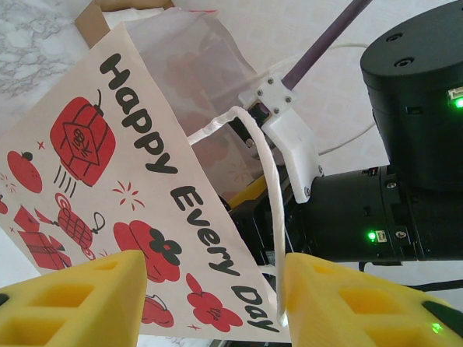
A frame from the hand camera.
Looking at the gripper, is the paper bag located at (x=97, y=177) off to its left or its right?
Left.
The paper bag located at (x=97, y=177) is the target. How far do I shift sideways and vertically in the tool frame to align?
7.7 centimetres left / 2.6 centimetres down.
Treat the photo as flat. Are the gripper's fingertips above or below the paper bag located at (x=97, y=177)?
Below.
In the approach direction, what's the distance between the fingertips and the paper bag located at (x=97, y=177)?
9.8 centimetres.
